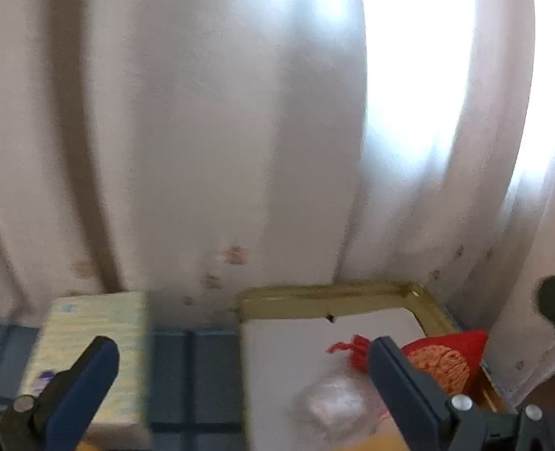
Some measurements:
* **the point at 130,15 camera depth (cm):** 14.5
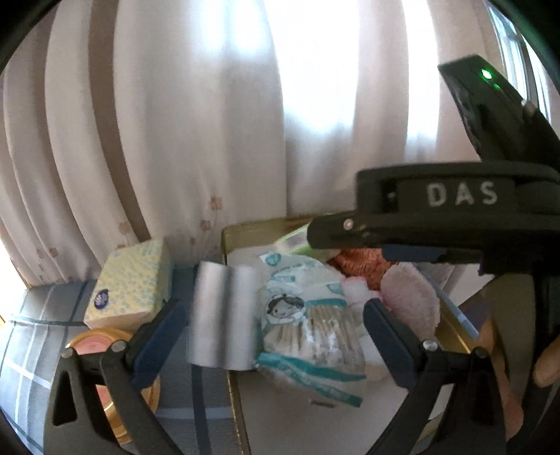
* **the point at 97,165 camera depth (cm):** 17.9
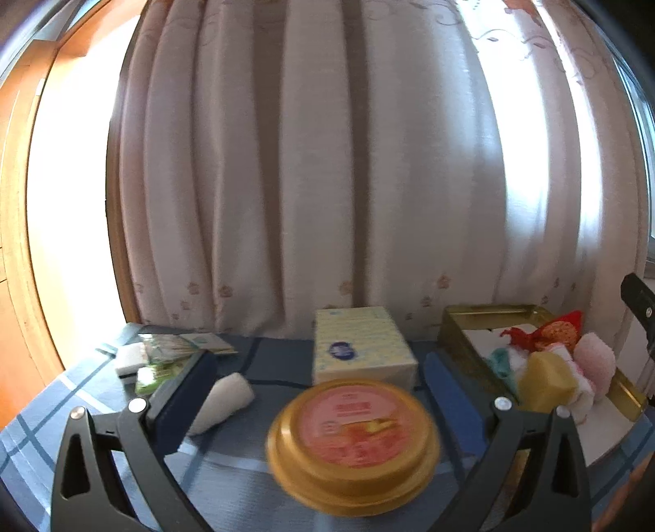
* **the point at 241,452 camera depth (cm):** 16.5
